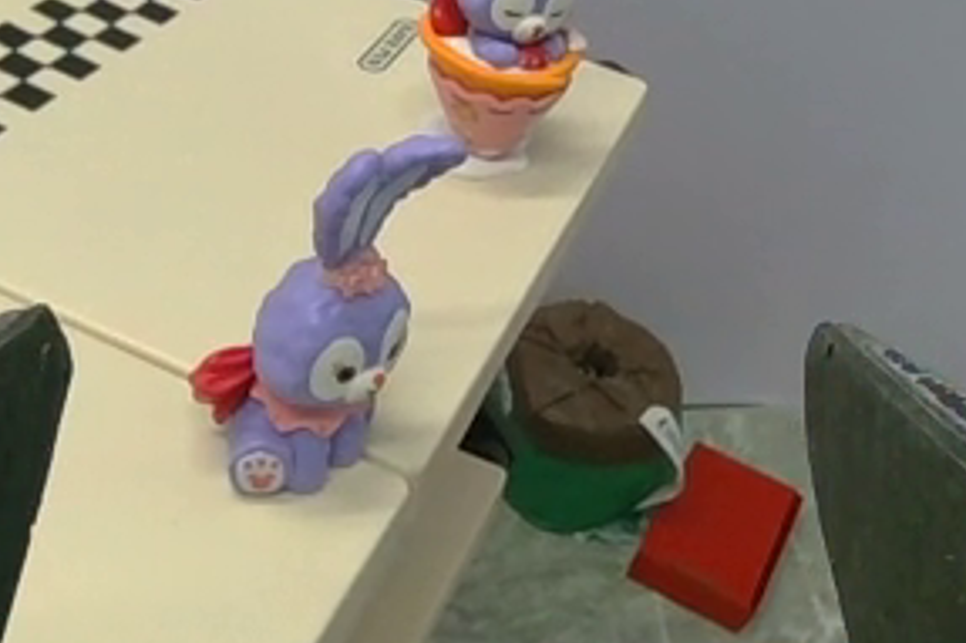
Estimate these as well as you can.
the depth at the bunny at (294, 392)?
27.3 cm

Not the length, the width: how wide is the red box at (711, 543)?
8.4 cm

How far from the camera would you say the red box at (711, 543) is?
87.6 cm

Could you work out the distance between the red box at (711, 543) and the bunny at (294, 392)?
66.2 cm

